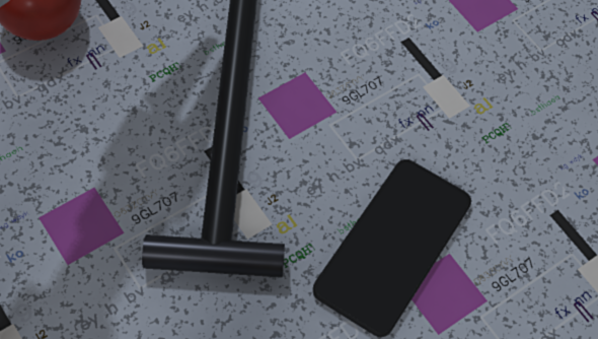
What depth would a depth sensor at the camera report for the point at [353, 215]?
1: 80.3 centimetres
2: 45.4 centimetres
3: 142.0 centimetres
Answer: 1: 80.3 centimetres
What distance is the phone near [391, 248] from the camera at?
1: 78.1 centimetres
2: 162.5 centimetres
Answer: 1: 78.1 centimetres
Can you estimate how far the phone near [391, 248] is from the point at [353, 215]?
1: 2.5 centimetres
2: 4.5 centimetres
Answer: 2: 4.5 centimetres
How far does the hammer near [224, 164] lie from the point of view of this shot?
1: 162.2 centimetres
2: 38.7 centimetres
3: 79.3 centimetres
4: 18.9 centimetres
Answer: 3: 79.3 centimetres
In three-dimensional space, how far apart are the hammer near [224, 164] and the point at [220, 217]?
1: 4.8 centimetres
2: 8.1 centimetres
Answer: 1: 4.8 centimetres
